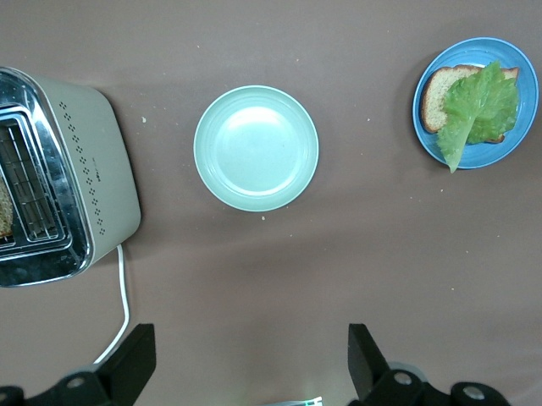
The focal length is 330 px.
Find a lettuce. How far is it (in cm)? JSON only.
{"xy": [480, 101], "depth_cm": 48.5}
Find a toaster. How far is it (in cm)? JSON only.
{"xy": [66, 177], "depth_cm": 37.0}
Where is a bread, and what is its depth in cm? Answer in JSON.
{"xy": [441, 80], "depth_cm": 50.4}
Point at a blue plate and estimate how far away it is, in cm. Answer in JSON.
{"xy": [475, 51], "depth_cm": 50.8}
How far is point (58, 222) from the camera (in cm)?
37.8
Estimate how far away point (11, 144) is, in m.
0.379
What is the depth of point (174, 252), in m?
0.582
